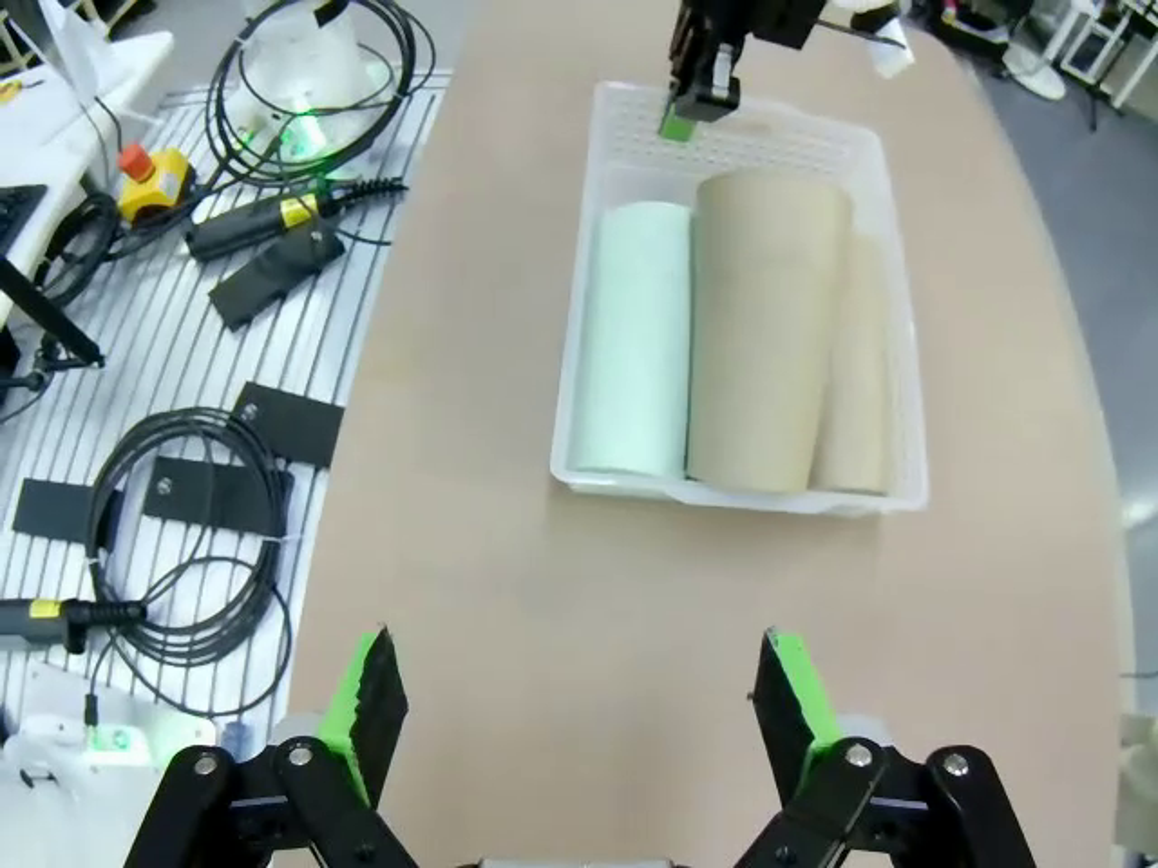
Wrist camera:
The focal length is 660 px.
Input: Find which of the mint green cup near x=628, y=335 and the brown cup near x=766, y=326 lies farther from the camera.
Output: the mint green cup
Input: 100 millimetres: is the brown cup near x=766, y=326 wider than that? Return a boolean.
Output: false
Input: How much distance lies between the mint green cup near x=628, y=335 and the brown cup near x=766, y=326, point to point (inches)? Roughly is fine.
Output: 3 inches
